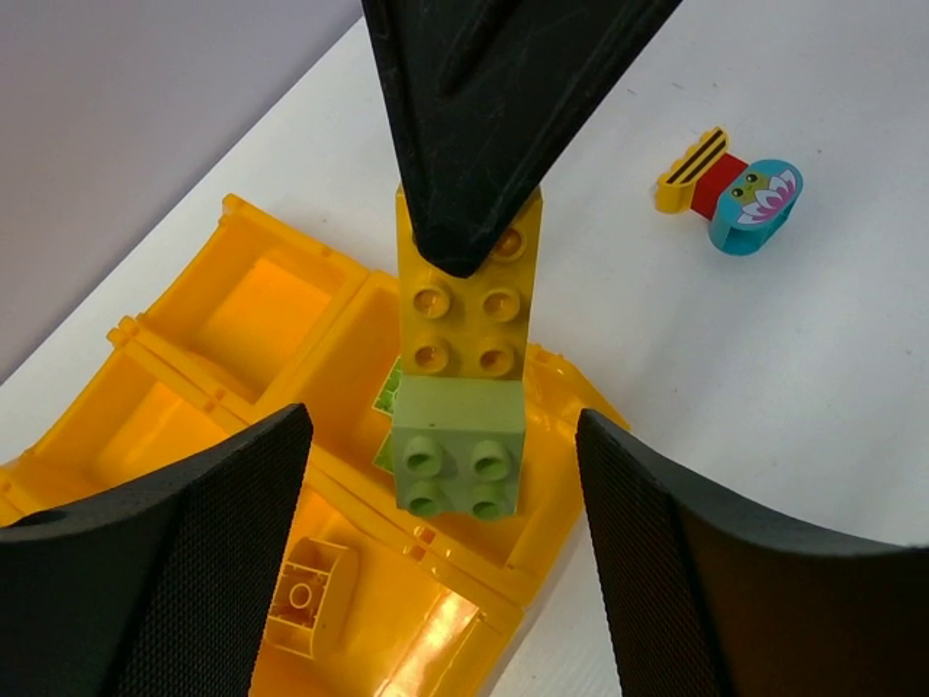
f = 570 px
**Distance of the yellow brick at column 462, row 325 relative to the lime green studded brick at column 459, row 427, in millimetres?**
24 mm

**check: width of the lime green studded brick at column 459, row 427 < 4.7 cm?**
yes

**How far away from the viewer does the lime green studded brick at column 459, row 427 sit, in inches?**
5.1 in

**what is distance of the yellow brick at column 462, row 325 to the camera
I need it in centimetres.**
13.5 cm

